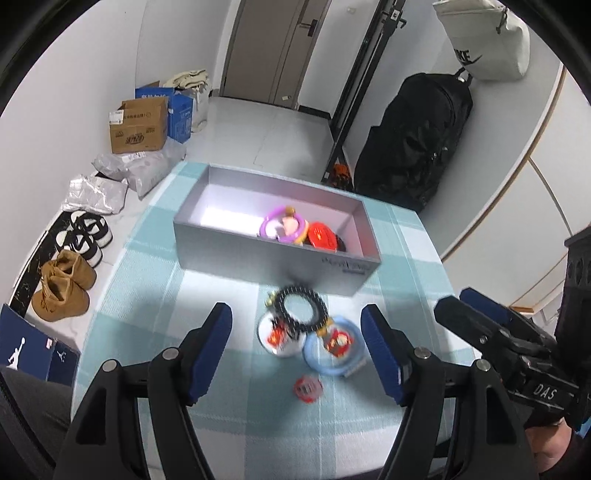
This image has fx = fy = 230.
camera to the surface at column 266, row 131 distance pls
Round it.
=> About 152 cm.
Which has the lower depth value, the surface at column 192, row 101 or the surface at column 361, row 193?
=> The surface at column 361, row 193.
Work out how far the surface at column 174, row 197 is from the camera's viewpoint. Round it.
=> About 26 cm.
Kindly provide the distance between the surface at column 174, row 197 and the surface at column 361, row 193. Round it.
=> About 51 cm.
